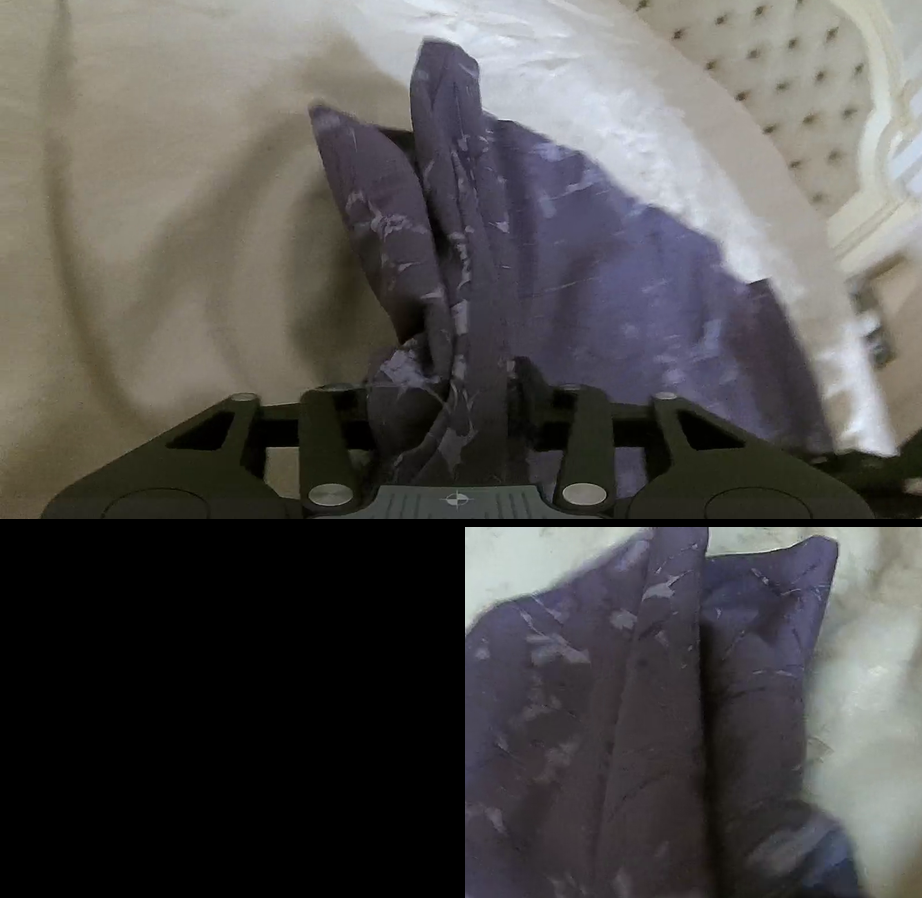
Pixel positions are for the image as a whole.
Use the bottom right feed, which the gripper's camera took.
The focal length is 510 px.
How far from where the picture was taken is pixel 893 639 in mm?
170

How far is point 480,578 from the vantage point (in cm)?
46.1

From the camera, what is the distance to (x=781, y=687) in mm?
140

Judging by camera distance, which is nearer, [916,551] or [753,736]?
[753,736]

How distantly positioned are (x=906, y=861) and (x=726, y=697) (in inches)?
2.61

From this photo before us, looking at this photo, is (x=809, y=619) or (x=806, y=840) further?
(x=809, y=619)

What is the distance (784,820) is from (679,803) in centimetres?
2.5

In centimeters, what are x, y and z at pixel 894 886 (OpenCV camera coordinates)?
(5.5, 4.4, 12.6)

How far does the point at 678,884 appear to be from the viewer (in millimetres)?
101

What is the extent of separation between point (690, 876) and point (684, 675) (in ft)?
0.186

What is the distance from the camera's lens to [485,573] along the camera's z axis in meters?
0.462

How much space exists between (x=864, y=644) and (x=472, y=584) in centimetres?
41.7

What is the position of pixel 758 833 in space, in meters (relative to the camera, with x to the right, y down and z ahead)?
(0.015, 0.027, 0.114)

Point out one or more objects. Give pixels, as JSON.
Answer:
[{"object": "cloth", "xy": [510, 788]}]

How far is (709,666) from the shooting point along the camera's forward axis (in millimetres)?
147

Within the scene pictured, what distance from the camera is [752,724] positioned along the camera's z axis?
0.133m

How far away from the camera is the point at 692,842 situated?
0.353 ft
